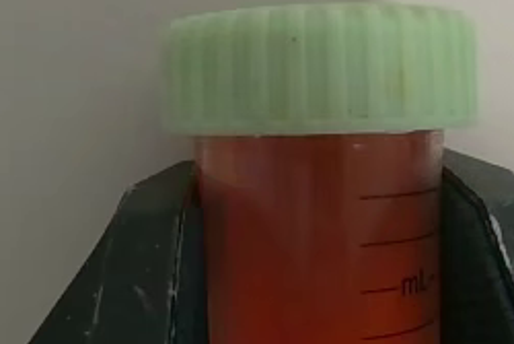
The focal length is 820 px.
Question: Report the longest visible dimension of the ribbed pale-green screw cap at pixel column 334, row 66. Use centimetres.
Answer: Lengthwise, the ribbed pale-green screw cap at pixel column 334, row 66 comes in at around 3 cm.

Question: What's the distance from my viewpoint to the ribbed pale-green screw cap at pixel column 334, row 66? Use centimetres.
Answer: From the viewpoint of this photo, the ribbed pale-green screw cap at pixel column 334, row 66 is 8 cm away.

